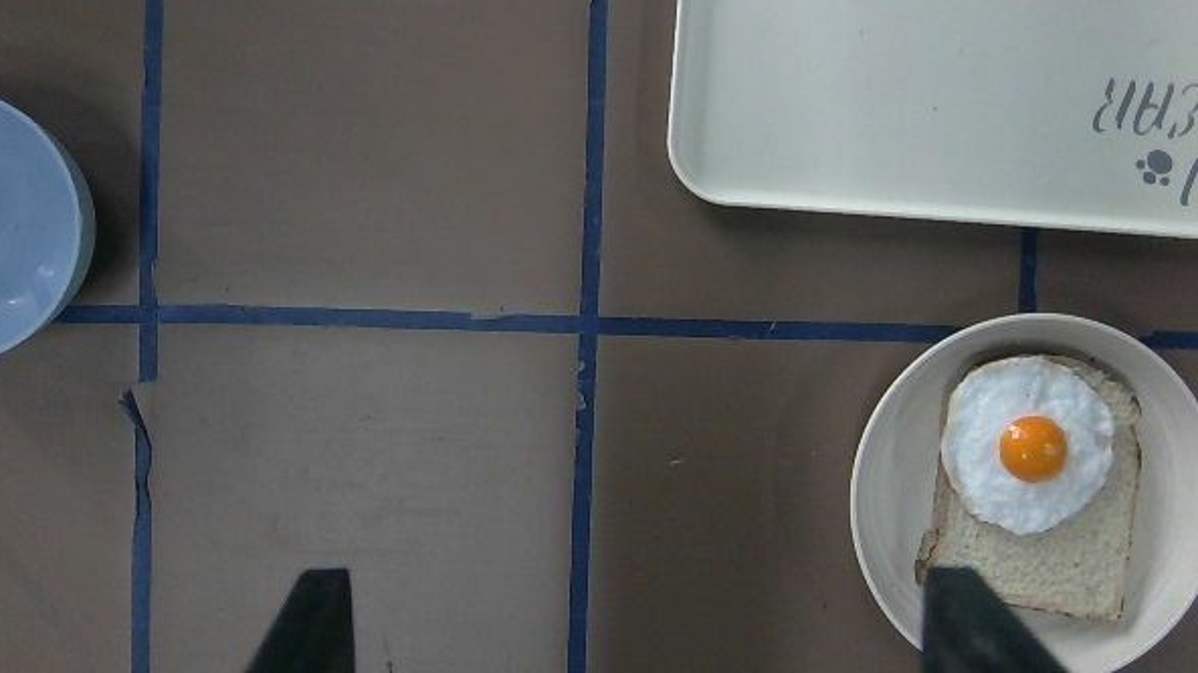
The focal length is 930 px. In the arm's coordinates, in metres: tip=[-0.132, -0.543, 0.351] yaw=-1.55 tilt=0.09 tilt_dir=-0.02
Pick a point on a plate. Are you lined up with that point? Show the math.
Plate: pixel (895, 465)
Going straight down, the gripper lands at: (578, 350)
Gap right in the image ≈ 0.171 m
Gap up in the image ≈ -0.064 m
Image right, in the arm's axes = (cos(yaw), sin(yaw)) = (cos(-1.55), sin(-1.55)) = (0.021, -1.000)
Image up, in the arm's axes = (-sin(yaw), cos(yaw)) = (1.000, 0.021)
Move = gap right * image right + gap up * image up = 0.171 * (0.021, -1.000) + (-0.064) * (1.000, 0.021) = (-0.060, -0.172) m
Target = tip + move = (-0.132, -0.543) + (-0.060, -0.172) = (-0.192, -0.715) m
Length of the move = sqrt((-0.060)^2 + (-0.172)^2) = 0.182 m
Lined up (within 0.02 m)? 0.182 >= 0.02, so no
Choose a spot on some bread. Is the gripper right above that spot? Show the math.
Bread: pixel (1065, 570)
Going straight down, the gripper lands at: (578, 350)
Gap right in the image ≈ 0.259 m
Gap up in the image ≈ -0.118 m
Image right, in the arm's axes = (cos(yaw), sin(yaw)) = (cos(-1.55), sin(-1.55)) = (0.021, -1.000)
Image up, in the arm's axes = (-sin(yaw), cos(yaw)) = (1.000, 0.021)
Move = gap right * image right + gap up * image up = 0.259 * (0.021, -1.000) + (-0.118) * (1.000, 0.021) = (-0.113, -0.261) m
Target = tip + move = (-0.132, -0.543) + (-0.113, -0.261) = (-0.245, -0.804) m
Length of the move = sqrt((-0.113)^2 + (-0.261)^2) = 0.284 m
Lined up (within 0.02 m)? 0.284 >= 0.02, so no
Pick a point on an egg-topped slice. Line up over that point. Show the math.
Egg-topped slice: pixel (1029, 429)
Going straight down, the gripper lands at: (578, 350)
Gap right in the image ≈ 0.231 m
Gap up in the image ≈ -0.039 m
Image right, in the arm's axes = (cos(yaw), sin(yaw)) = (cos(-1.55), sin(-1.55)) = (0.021, -1.000)
Image up, in the arm's axes = (-sin(yaw), cos(yaw)) = (1.000, 0.021)
Move = gap right * image right + gap up * image up = 0.231 * (0.021, -1.000) + (-0.039) * (1.000, 0.021) = (-0.034, -0.232) m
Target = tip + move = (-0.132, -0.543) + (-0.034, -0.232) = (-0.166, -0.775) m
Length of the move = sqrt((-0.034)^2 + (-0.232)^2) = 0.234 m
Lined up before moving (within 0.02 m)? 0.234 >= 0.02, so no
